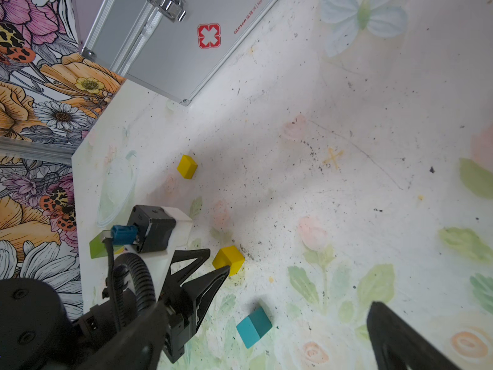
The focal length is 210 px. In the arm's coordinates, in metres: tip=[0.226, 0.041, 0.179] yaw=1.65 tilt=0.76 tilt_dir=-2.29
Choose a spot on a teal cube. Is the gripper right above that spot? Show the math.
Teal cube: pixel (255, 325)
Going straight down, the gripper lands at: (347, 249)
Offset right in the image: about -0.110 m
Offset up in the image: about -0.099 m
Image right, in the arm's axes = (cos(yaw), sin(yaw)) = (cos(1.65), sin(1.65)) = (-0.079, 0.997)
Image up, in the arm's axes = (-sin(yaw), cos(yaw)) = (-0.997, -0.079)
Move = offset right * image right + offset up * image up = -0.110 * (-0.079, 0.997) + (-0.099) * (-0.997, -0.079) = (0.107, -0.102) m
New position = tip + move = (0.226, 0.041) + (0.107, -0.102) = (0.333, -0.061) m
Length of the move = sqrt(0.107^2 + (-0.102)^2) = 0.148 m
Lined up (within 0.02 m)? 0.148 >= 0.02, so no
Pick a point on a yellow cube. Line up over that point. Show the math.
Yellow cube: pixel (228, 257)
Going straight down, the gripper lands at: (347, 249)
Offset right in the image: about -0.155 m
Offset up in the image: about -0.022 m
Image right, in the arm's axes = (cos(yaw), sin(yaw)) = (cos(1.65), sin(1.65)) = (-0.079, 0.997)
Image up, in the arm's axes = (-sin(yaw), cos(yaw)) = (-0.997, -0.079)
Move = offset right * image right + offset up * image up = -0.155 * (-0.079, 0.997) + (-0.022) * (-0.997, -0.079) = (0.034, -0.153) m
New position = tip + move = (0.226, 0.041) + (0.034, -0.153) = (0.260, -0.112) m
Length of the move = sqrt(0.034^2 + (-0.153)^2) = 0.157 m
Lined up already (within 0.02 m)? 0.157 >= 0.02, so no
